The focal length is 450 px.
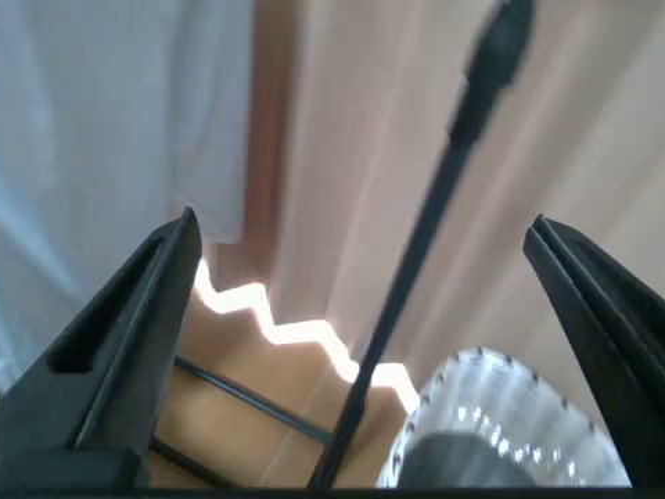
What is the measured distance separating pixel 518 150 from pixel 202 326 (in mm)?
664

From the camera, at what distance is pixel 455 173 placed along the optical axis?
0.347 m

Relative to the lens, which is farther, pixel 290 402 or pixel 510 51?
pixel 290 402

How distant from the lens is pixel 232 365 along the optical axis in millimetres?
862

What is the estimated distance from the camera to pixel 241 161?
0.715 metres

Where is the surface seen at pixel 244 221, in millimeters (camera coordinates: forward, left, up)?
(810, 158, 51)

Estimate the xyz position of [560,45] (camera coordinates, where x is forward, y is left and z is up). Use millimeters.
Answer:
(471, -243, 217)

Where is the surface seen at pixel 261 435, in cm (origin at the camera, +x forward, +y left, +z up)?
(79.1, 12.6, -33.1)

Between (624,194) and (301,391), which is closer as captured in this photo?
(624,194)

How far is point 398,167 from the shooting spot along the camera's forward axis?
637 mm

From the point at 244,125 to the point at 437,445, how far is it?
529 millimetres

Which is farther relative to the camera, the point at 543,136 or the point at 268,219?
the point at 268,219

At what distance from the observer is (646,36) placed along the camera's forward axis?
44.6 cm

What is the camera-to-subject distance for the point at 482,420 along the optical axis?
0.553 metres

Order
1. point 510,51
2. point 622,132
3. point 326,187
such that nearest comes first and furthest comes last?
point 510,51 < point 622,132 < point 326,187

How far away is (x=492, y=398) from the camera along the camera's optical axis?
0.526m

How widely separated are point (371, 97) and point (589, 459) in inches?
19.11

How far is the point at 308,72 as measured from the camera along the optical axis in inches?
23.22

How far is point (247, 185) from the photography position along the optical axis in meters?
0.751

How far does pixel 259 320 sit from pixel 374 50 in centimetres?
58.5

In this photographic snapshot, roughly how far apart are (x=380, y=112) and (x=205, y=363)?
1.865ft

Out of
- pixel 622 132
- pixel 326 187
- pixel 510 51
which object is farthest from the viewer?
pixel 326 187

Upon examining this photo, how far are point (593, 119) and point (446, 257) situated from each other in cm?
28.4
